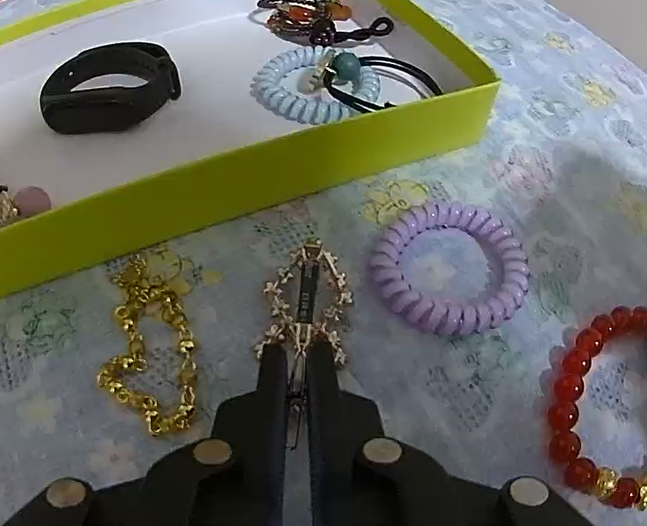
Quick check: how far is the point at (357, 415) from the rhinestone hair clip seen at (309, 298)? 5.4 centimeters
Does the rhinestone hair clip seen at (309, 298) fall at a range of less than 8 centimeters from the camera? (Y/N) N
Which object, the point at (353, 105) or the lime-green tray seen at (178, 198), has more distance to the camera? The point at (353, 105)
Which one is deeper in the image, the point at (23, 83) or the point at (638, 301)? The point at (23, 83)
